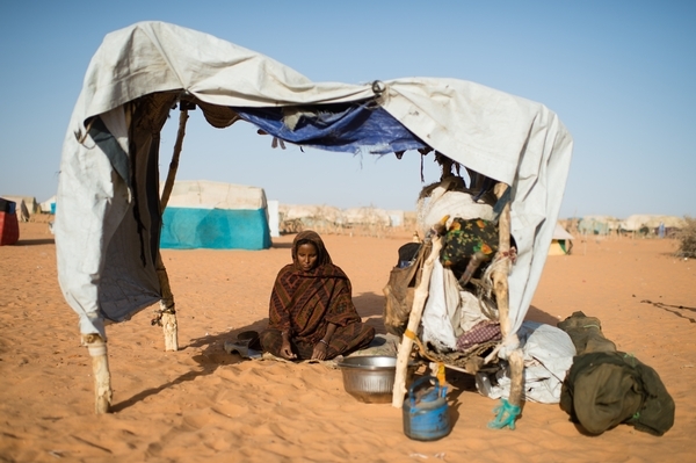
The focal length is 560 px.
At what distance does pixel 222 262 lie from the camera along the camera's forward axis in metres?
15.6

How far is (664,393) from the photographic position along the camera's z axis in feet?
13.2

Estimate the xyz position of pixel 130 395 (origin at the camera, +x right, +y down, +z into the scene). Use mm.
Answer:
(-1726, 1298, 4434)

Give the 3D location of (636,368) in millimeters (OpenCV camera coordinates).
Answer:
(2078, 987, 4027)

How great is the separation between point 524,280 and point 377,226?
3454 centimetres

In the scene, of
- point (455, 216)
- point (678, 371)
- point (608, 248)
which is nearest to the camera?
point (455, 216)

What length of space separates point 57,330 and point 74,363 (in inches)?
65.9

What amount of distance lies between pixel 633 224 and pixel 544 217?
57058 mm

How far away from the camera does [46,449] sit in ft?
11.3

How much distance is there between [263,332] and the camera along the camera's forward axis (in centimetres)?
574

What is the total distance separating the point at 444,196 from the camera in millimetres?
4758

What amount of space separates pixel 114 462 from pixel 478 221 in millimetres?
3037

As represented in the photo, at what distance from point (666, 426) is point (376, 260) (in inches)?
574

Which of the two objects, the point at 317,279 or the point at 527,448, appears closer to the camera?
the point at 527,448

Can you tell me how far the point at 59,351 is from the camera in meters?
5.72

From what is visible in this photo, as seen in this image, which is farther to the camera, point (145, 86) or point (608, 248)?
point (608, 248)

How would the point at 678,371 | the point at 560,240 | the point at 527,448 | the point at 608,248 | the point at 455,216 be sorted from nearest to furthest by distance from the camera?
the point at 527,448 < the point at 455,216 < the point at 678,371 < the point at 560,240 < the point at 608,248

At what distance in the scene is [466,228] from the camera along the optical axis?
438 cm

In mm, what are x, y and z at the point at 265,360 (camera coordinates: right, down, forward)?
(-843, 1309, 5680)

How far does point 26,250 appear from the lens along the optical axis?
16250mm

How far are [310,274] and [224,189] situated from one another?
1470 centimetres

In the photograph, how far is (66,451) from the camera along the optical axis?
3439 mm

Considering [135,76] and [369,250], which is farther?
[369,250]
